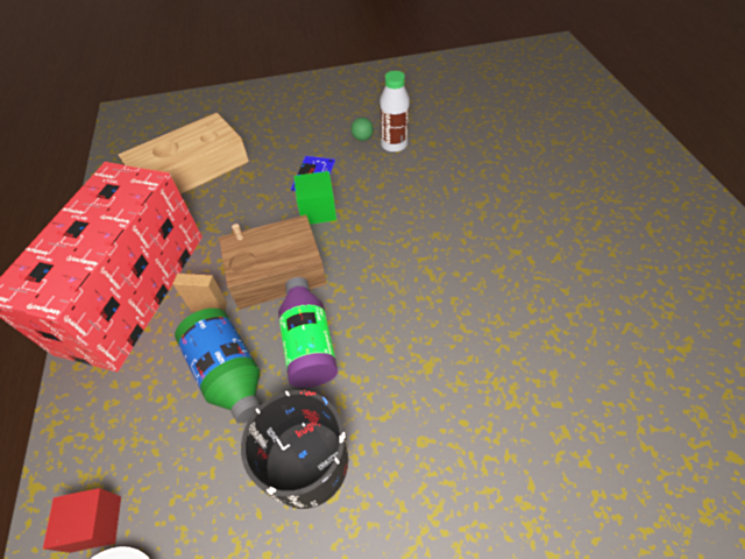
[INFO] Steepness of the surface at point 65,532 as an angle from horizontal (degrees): 0
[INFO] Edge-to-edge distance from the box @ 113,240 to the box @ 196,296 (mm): 45
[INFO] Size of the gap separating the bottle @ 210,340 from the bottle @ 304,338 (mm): 30
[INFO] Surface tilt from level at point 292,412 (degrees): 88
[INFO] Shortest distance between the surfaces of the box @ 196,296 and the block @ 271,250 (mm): 13
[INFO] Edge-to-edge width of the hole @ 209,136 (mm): 29
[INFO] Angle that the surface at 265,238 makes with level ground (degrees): 0
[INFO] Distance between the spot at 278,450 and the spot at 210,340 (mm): 142
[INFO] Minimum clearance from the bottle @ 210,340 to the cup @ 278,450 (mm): 23
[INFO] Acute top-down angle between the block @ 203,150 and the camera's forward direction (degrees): 55
